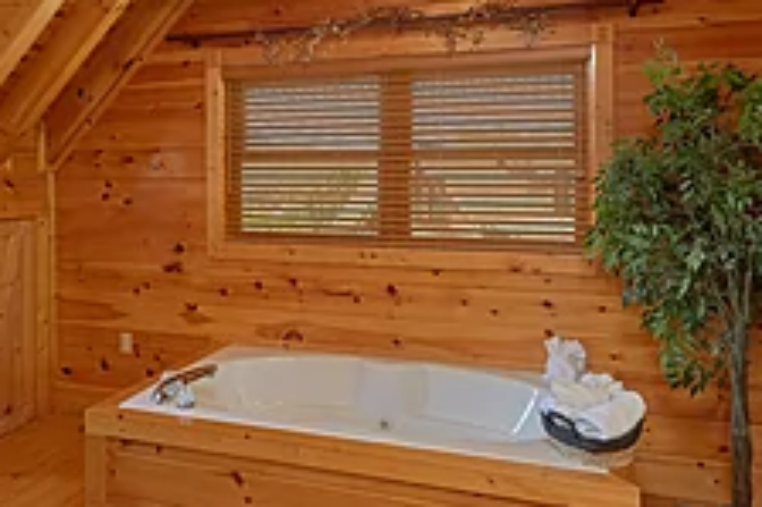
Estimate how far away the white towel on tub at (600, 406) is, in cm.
235.5
